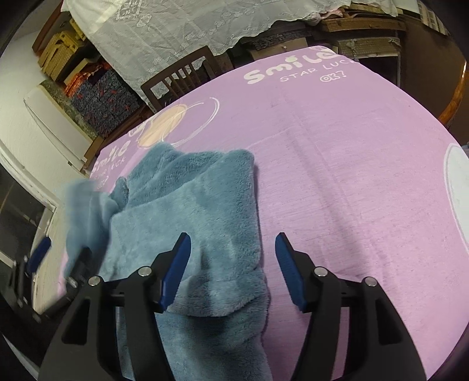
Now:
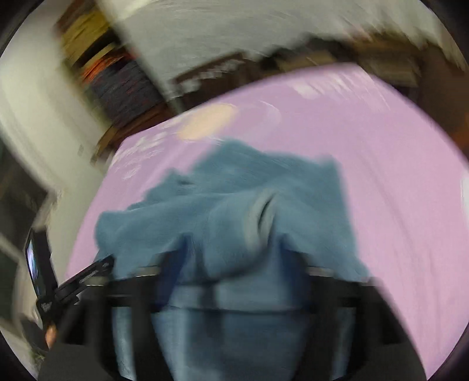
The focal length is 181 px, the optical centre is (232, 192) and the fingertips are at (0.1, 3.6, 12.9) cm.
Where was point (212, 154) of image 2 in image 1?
[144, 161]
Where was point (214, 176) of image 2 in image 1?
[141, 181]
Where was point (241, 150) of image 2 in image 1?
[163, 153]
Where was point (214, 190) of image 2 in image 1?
[140, 194]
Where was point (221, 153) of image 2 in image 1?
[149, 159]
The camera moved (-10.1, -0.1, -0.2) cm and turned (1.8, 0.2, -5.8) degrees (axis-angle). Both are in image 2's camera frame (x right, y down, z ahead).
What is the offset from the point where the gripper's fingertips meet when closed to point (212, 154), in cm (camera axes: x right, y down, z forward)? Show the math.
Match in image 1: (144, 161)
Lens distortion: too large to triangulate
Depth by eye ≈ 24.3 cm
Right of the camera = (x - centre x) * depth / focal length = (212 - 232) * 24.3 / 181 = -2.7 cm
Down from the camera = (y - centre y) * depth / focal length = (154 - 192) * 24.3 / 181 = -5.1 cm
Offset = (right, down, depth) - fingertips = (-2.7, -5.1, 24.3) - (0.1, 3.6, 12.9) = (-2.8, -8.7, 11.4) cm
Would closing now pinch that exact spot? no
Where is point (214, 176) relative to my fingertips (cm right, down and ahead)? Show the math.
Match in image 1: (141, 181)
Lens distortion: too large to triangulate
Depth by eye ≈ 22.5 cm
Right of the camera = (x - centre x) * depth / focal length = (214 - 232) * 22.5 / 181 = -2.2 cm
Down from the camera = (y - centre y) * depth / focal length = (176 - 192) * 22.5 / 181 = -2.0 cm
Offset = (right, down, depth) - fingertips = (-2.2, -2.0, 22.5) - (0.1, 3.6, 12.9) = (-2.3, -5.6, 9.6) cm
Would closing now pinch that exact spot? no
